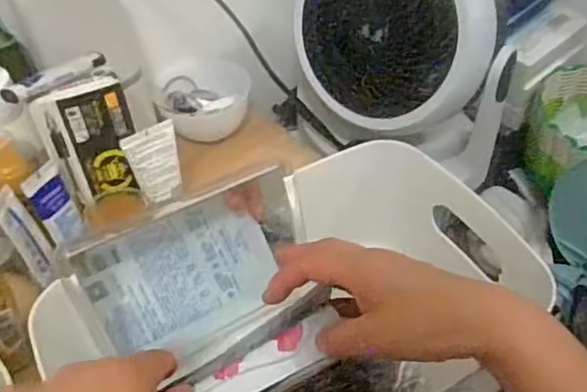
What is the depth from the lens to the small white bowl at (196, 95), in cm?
67.0
